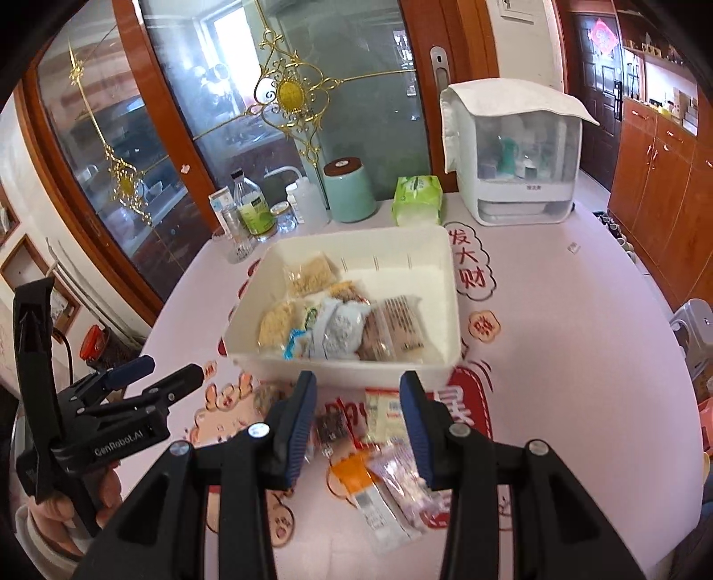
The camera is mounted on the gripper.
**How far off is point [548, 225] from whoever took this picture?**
47.7 centimeters

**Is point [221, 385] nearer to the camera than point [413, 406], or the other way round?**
point [413, 406]

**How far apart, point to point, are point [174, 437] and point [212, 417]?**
9.8 centimeters

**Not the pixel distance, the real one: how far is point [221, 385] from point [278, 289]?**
20.3 centimeters

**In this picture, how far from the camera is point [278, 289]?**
49.0 centimeters

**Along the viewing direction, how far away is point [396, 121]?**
53.6 centimeters

